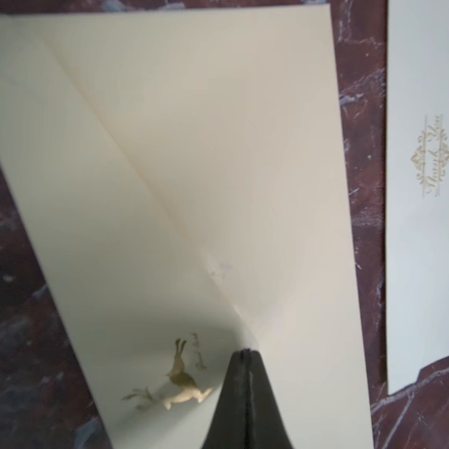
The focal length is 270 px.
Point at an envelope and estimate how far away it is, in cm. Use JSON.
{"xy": [163, 123], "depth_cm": 8.2}
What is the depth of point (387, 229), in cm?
12.3
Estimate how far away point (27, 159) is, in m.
0.072
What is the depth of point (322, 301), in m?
0.115
